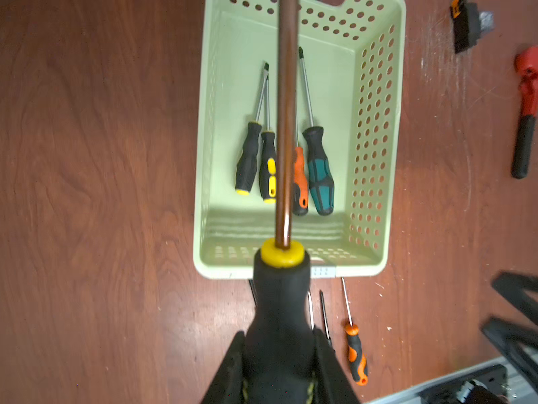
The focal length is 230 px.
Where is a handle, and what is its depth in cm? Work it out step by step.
Pixel: (528, 121)
Endpoints: (518, 178), (528, 115)
Apparent span = √((528 - 518)² + (178 - 115)²) = 64 px
Actual span ≈ 11.5 cm
Depth = focal length × actual span / apparent span = 230 × 11.5 / 64 = 41.3 cm
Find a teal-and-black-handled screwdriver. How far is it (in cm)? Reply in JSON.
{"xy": [322, 182], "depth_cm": 29.2}
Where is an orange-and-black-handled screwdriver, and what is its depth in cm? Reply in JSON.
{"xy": [355, 354], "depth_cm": 34.3}
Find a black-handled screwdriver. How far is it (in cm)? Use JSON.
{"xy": [245, 169], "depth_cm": 27.4}
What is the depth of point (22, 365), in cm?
24.0
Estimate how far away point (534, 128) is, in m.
0.437
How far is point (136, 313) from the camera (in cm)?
26.9
